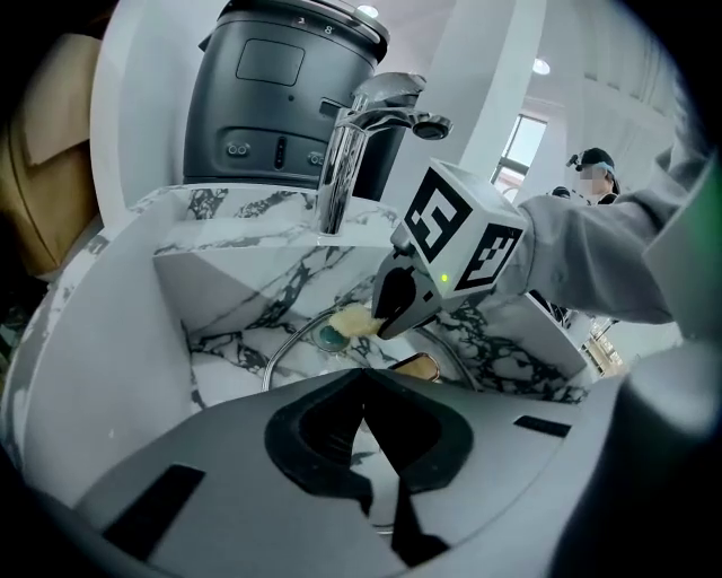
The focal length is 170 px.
Looking through the camera, the surface at (416, 195) is about 124 millimeters away.
The camera is separated from the surface at (408, 253) by 157 millimeters.
Comparing the surface at (399, 256) with the surface at (484, 265), the object at greater depth is the surface at (399, 256).
Judging by eye, the tap at pixel (345, 159) is 167 millimeters from the camera.
The estimated depth of the surface at (284, 247) from the camera is 173 millimeters.
